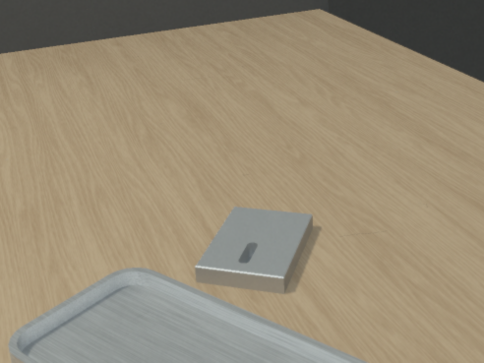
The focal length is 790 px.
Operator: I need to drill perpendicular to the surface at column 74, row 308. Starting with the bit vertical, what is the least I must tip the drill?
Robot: 88°
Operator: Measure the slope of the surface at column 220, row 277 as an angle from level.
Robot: 90°
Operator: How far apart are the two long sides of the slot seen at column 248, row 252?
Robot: 0.006 m
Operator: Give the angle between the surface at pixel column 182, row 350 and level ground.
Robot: 0°
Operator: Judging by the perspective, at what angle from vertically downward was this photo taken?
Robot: 65°
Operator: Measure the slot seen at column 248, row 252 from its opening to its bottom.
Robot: 0.009 m
